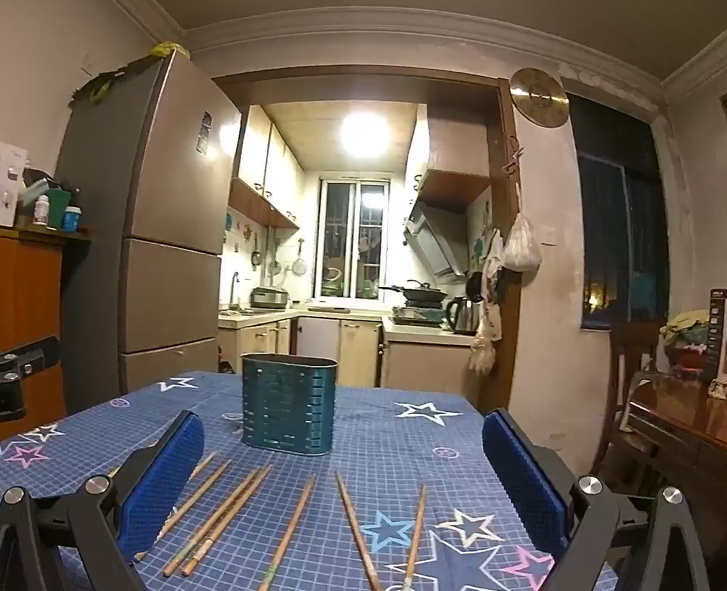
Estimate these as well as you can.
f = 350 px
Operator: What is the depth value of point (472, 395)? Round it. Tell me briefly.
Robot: Judging by eye, point (472, 395) is 1.7 meters from the camera.
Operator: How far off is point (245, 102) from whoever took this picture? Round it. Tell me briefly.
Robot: Looking through the camera, point (245, 102) is about 1.8 meters away.
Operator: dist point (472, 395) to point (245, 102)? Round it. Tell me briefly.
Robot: The 3D distance between point (472, 395) and point (245, 102) comes to 2.1 meters.
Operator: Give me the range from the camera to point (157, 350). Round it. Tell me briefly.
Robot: The distance from the camera to point (157, 350) is 1.0 meters.
